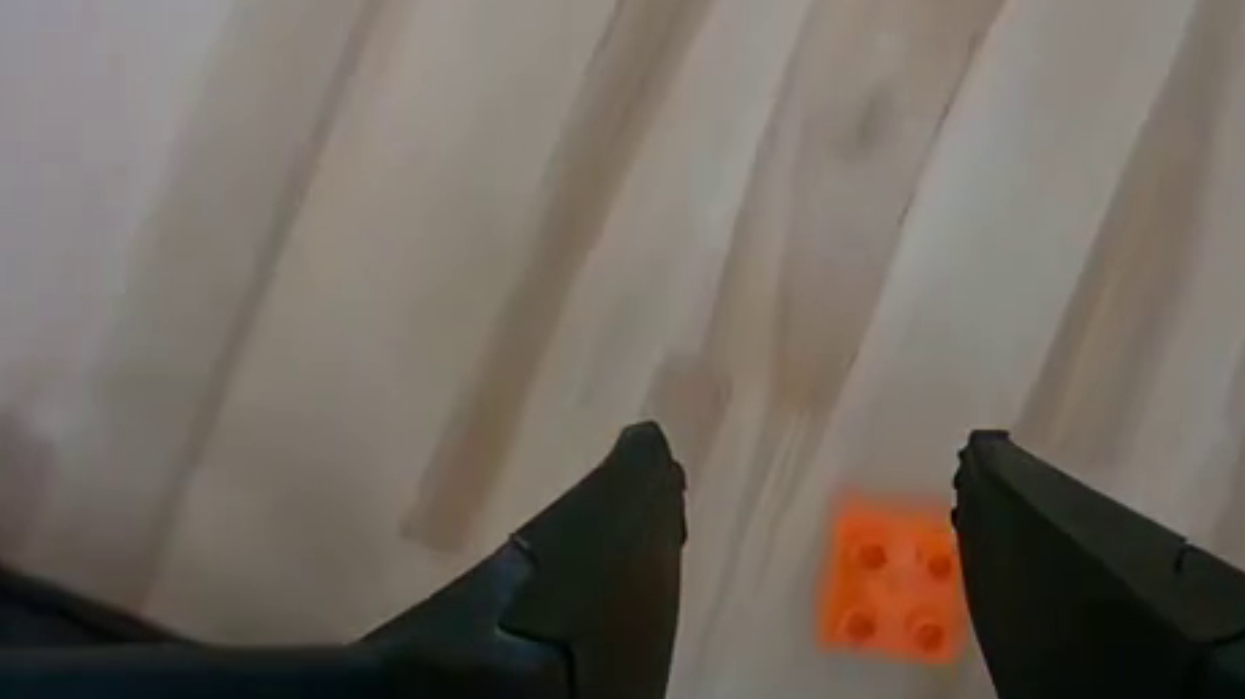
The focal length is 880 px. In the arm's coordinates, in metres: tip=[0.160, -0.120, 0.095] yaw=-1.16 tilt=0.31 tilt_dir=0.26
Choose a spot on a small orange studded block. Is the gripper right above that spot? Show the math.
Small orange studded block: at (892, 577)
Where the gripper would land: (763, 372)
Gap right in the image ~ 0.028 m
Gap up in the image ~ -0.045 m
Image right, in the arm's axes = (cos(yaw), sin(yaw)) = (cos(-1.16), sin(-1.16)) = (0.399, -0.917)
Image up, in the arm's axes = (-sin(yaw), cos(yaw)) = (0.917, 0.399)
Move = gap right * image right + gap up * image up = 0.028 * (0.399, -0.917) + (-0.045) * (0.917, 0.399) = (-0.030, -0.044) m
Target = tip + move = (0.160, -0.120) + (-0.030, -0.044) = (0.130, -0.164) m
Distance to move = sqrt((-0.030)**2 + (-0.044)**2) = 0.053 m
Lined up (within 0.02 m)? 0.053 >= 0.02, so no
